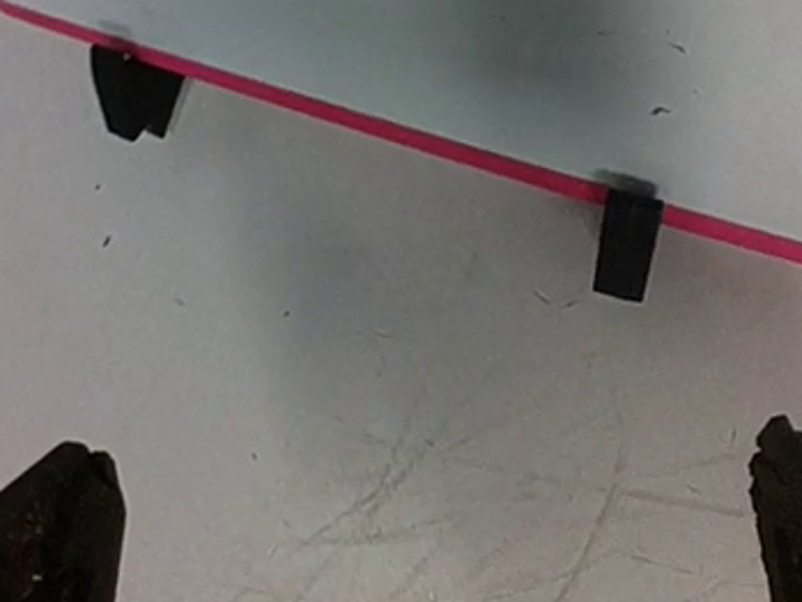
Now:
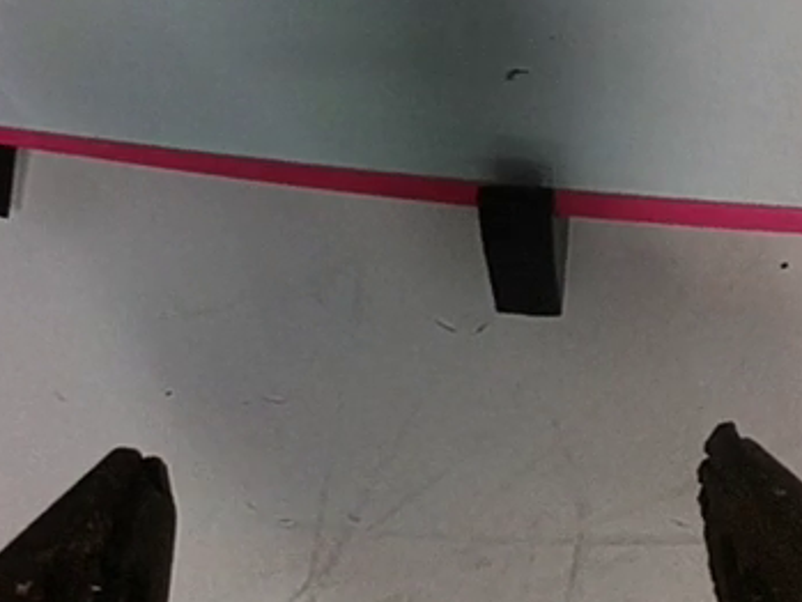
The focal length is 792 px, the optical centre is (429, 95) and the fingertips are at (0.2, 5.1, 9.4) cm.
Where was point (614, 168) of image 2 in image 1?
[711, 196]
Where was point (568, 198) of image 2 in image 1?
[672, 212]
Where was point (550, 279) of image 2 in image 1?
[645, 271]
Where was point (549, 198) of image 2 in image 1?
[660, 209]
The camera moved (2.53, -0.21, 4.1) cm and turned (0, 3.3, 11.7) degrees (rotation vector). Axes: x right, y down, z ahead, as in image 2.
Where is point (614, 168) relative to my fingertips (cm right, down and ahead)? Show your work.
In image 1: (711, 196)
Lens distortion: too large to triangulate
Estimated depth: about 13.1 cm
Right of the camera = (x - centre x) * depth / focal length = (614 - 429) * 13.1 / 792 = 3.1 cm
Down from the camera = (y - centre y) * depth / focal length = (168 - 95) * 13.1 / 792 = 1.2 cm
Offset = (right, down, depth) - fingertips = (3.1, 1.2, 13.1) - (0.2, 5.1, 9.4) = (2.9, -3.9, 3.7) cm
Between the fingers? no
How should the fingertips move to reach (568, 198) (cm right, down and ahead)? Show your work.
In image 1: (672, 212)
Lens distortion: too large to triangulate
Estimated depth: about 13.9 cm
Right of the camera = (x - centre x) * depth / focal length = (568 - 429) * 13.9 / 792 = 2.4 cm
Down from the camera = (y - centre y) * depth / focal length = (198 - 95) * 13.9 / 792 = 1.8 cm
Offset = (right, down, depth) - fingertips = (2.4, 1.8, 13.9) - (0.2, 5.1, 9.4) = (2.2, -3.3, 4.5) cm
Between the fingers? no
